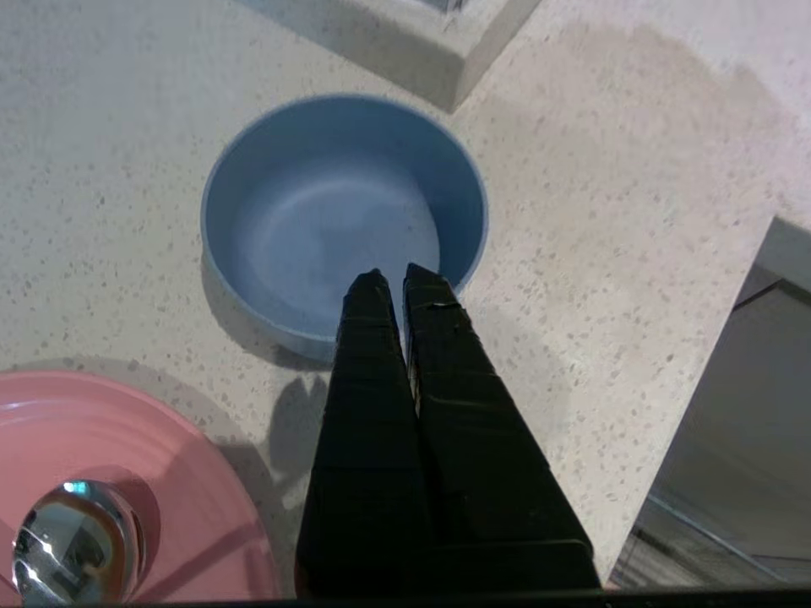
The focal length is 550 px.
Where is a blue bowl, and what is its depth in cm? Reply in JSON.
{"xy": [343, 220], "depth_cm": 27.5}
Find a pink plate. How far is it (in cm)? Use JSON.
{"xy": [65, 457], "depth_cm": 23.2}
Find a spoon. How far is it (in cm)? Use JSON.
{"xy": [77, 541], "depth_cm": 20.7}
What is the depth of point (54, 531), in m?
0.209
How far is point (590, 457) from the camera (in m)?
0.246
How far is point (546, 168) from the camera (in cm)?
30.8
